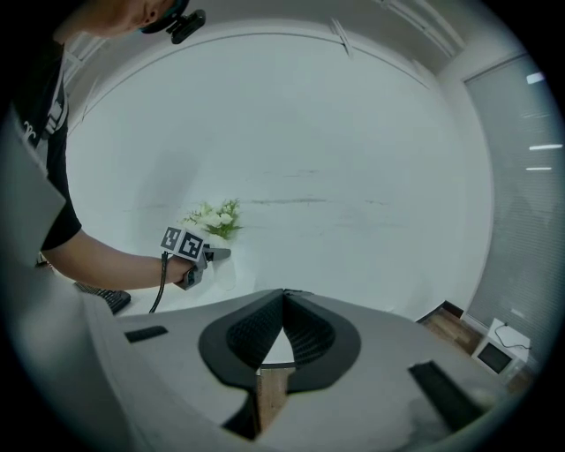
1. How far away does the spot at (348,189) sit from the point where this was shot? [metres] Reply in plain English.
In camera coordinates, the spot at (348,189) has a depth of 0.526 m.
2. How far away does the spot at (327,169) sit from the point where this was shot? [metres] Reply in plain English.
In camera coordinates, the spot at (327,169) has a depth of 0.515 m.
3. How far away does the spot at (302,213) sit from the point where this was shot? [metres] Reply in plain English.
In camera coordinates, the spot at (302,213) has a depth of 0.520 m.
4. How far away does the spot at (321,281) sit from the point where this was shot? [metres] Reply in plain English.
In camera coordinates, the spot at (321,281) has a depth of 0.546 m.
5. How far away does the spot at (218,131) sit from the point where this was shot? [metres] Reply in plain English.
In camera coordinates, the spot at (218,131) has a depth of 0.467 m.
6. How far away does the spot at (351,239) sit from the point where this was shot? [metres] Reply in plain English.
In camera coordinates, the spot at (351,239) has a depth of 0.543 m.
